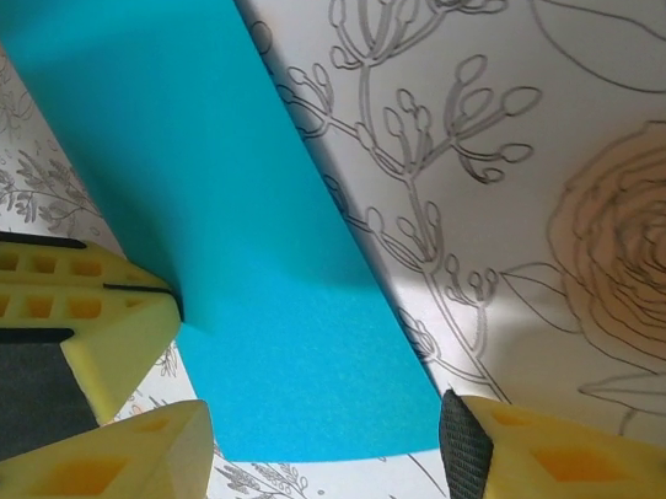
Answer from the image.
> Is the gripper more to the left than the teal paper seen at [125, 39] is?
Nope
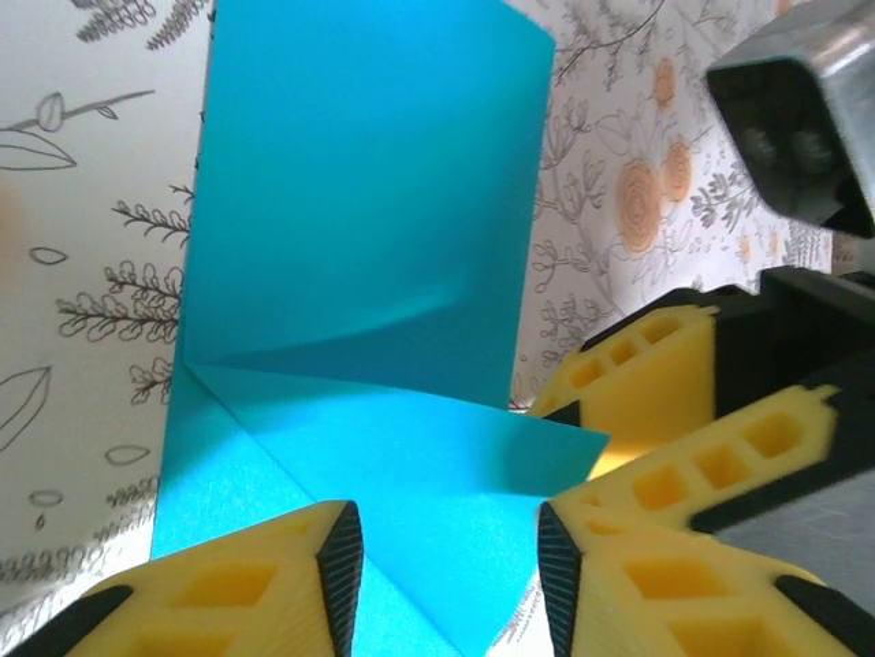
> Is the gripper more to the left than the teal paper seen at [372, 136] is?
Nope
